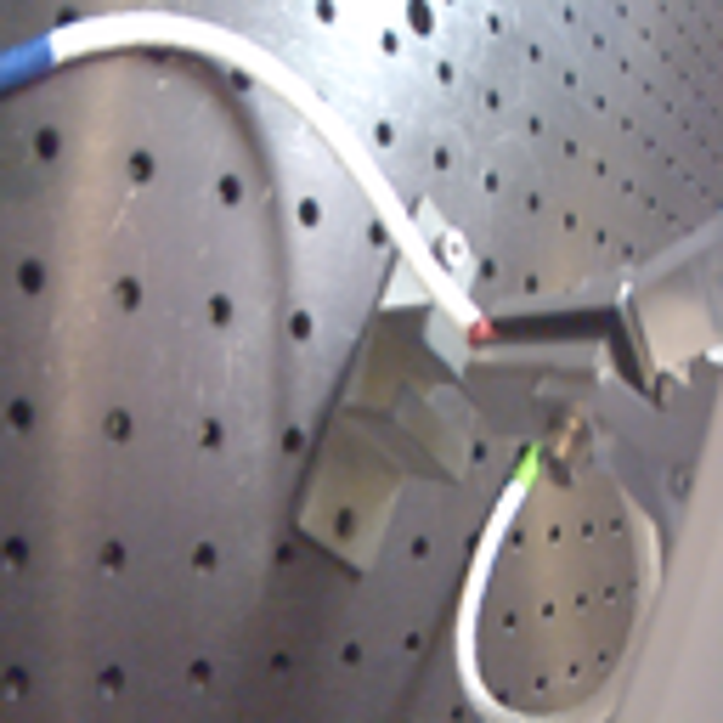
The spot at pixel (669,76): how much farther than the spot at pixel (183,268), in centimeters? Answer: Approx. 15.9 centimetres.
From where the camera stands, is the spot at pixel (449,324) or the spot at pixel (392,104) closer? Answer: The spot at pixel (449,324).
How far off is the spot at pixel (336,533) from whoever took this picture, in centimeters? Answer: Approx. 17.2 centimetres.
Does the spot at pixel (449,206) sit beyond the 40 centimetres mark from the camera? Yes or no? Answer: No.
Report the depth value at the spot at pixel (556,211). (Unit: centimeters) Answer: Approx. 23.2 centimetres.
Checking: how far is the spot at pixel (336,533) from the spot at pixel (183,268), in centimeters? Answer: Approx. 7.2 centimetres.
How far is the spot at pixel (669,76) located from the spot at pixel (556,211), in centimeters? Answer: Approx. 14.6 centimetres.
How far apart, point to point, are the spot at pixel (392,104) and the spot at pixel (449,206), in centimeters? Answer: Approx. 3.3 centimetres.
